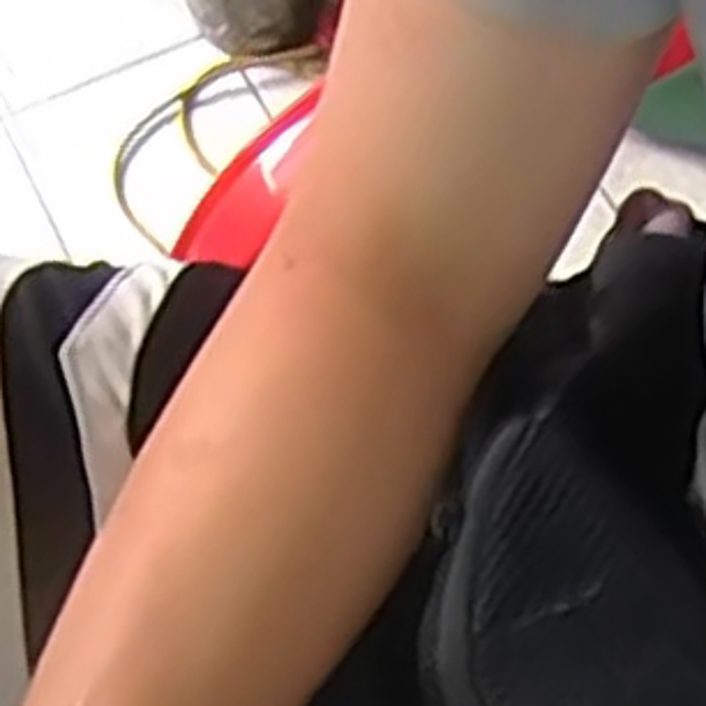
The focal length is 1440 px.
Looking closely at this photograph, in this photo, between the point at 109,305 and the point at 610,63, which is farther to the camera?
the point at 109,305

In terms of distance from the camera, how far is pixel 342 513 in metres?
0.387

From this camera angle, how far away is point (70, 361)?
1.394 ft

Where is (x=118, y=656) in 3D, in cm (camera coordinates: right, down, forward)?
(-6.0, 7.7, 37.0)

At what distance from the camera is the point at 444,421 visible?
395 millimetres

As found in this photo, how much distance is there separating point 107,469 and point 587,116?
0.560ft

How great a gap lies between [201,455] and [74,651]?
5.9 cm

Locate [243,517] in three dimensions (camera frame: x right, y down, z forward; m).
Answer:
(-0.029, 0.043, 0.381)

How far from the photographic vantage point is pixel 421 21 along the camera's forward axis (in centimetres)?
33.7

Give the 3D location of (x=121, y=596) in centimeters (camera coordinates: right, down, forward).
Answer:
(-6.0, 6.3, 37.6)

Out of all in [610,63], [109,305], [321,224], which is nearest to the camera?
[610,63]

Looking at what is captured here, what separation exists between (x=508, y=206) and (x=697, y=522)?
11.9 cm

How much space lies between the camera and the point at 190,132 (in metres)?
1.152

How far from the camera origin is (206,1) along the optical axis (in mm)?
1149

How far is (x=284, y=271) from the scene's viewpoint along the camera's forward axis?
0.391 metres

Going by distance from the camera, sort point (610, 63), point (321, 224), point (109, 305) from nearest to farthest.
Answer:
1. point (610, 63)
2. point (321, 224)
3. point (109, 305)

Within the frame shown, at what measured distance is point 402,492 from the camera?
39.3 centimetres

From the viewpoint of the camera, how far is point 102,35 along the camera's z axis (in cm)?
122.4

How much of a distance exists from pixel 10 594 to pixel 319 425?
10.9 centimetres

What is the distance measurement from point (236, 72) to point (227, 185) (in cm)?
70.3

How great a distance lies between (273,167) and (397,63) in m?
0.144

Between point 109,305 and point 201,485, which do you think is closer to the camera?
point 201,485

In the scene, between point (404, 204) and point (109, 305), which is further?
point (109, 305)
